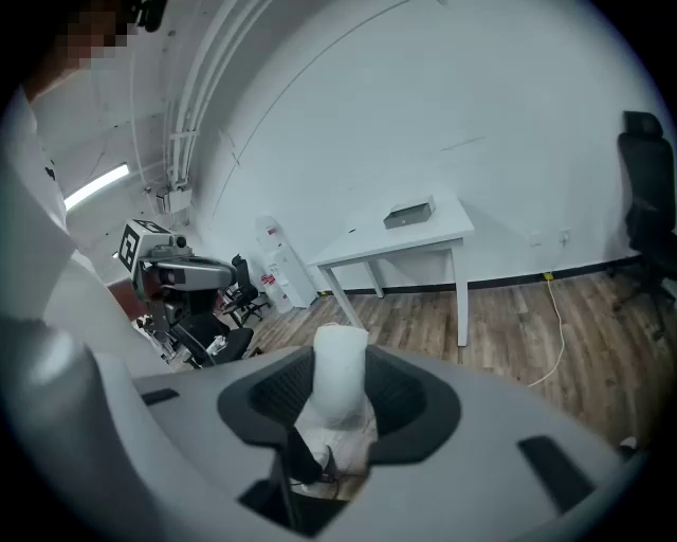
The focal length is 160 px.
Q: Point to a white table, then give the depth in centimeters. Write "missing" for anything that's not in the picture.
A: <445, 235>, 47 cm
